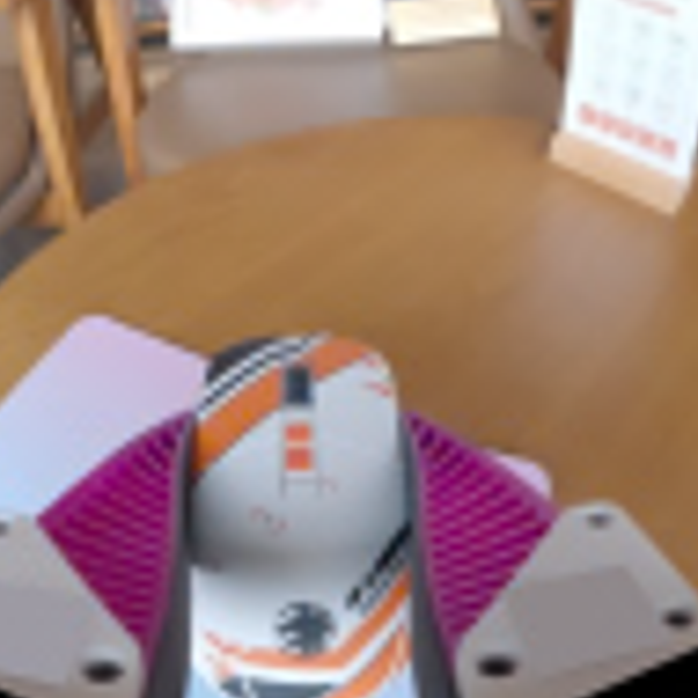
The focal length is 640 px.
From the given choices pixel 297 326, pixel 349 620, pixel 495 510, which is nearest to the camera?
pixel 495 510

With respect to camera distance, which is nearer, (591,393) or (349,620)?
(349,620)

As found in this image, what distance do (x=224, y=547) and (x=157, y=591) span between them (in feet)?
0.129

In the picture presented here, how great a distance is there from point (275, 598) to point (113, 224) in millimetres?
343

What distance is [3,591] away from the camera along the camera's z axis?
8.3 cm

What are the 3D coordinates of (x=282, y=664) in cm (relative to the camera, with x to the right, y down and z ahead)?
(-1.4, 7.7, 14.0)

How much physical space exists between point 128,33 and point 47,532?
2.552 feet

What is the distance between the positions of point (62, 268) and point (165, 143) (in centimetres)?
31.6

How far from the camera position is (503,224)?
0.396 metres

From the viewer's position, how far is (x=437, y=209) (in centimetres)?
40.7

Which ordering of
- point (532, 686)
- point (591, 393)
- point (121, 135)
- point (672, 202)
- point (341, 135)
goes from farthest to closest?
point (121, 135)
point (341, 135)
point (672, 202)
point (591, 393)
point (532, 686)

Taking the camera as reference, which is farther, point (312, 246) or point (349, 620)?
point (312, 246)

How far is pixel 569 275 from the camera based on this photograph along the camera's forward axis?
1.194 feet

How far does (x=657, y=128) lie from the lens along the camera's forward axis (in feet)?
1.226

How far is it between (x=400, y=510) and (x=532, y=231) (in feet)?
0.960

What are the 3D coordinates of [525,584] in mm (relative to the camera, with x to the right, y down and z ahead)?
(27, 38, 92)

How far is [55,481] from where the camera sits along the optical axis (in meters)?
0.286

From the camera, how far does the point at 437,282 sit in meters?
0.367

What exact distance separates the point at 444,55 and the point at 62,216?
1.821ft

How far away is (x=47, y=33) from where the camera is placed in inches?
25.98

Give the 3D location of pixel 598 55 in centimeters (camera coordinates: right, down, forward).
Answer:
(17.0, -18.3, 37.0)

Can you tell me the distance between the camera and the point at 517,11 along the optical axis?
785mm

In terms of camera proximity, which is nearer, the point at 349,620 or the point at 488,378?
the point at 349,620
